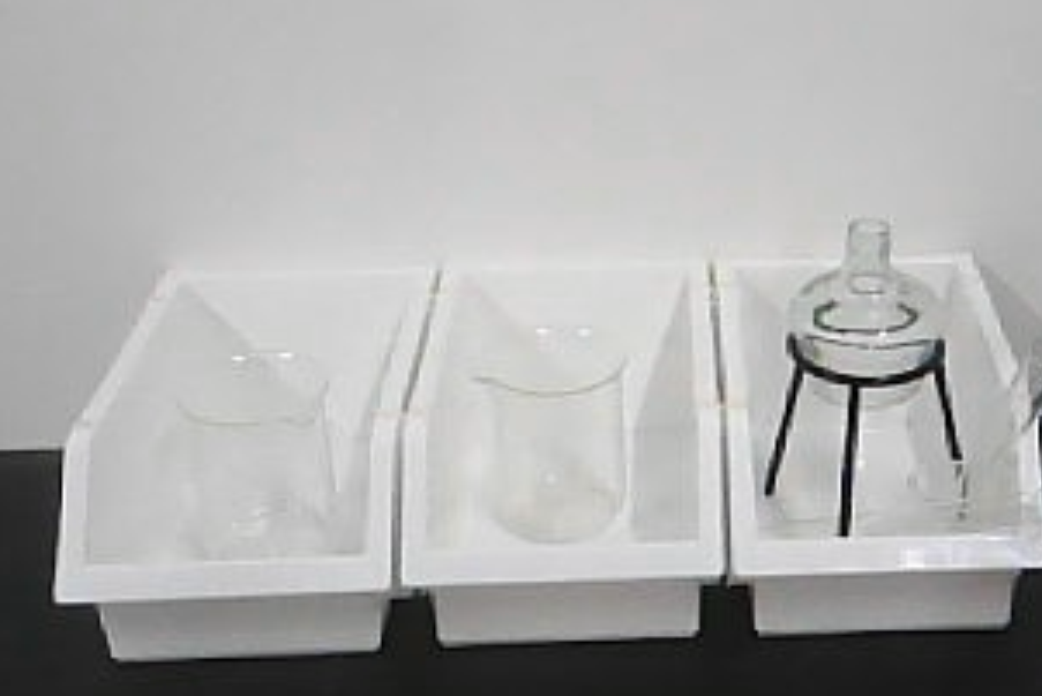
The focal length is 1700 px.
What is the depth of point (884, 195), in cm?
99.4
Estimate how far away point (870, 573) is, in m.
0.82
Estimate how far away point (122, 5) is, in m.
0.92
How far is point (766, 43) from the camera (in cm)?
95.3
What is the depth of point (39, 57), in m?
0.93
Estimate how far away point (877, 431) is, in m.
1.02
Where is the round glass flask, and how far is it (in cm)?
(870, 337), 89.9 cm
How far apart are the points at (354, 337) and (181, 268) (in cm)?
10.6
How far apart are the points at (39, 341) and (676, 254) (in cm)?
38.0
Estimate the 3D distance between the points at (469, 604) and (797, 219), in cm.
30.6
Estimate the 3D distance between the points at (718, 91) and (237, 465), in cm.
34.8
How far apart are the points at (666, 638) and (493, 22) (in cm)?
34.8
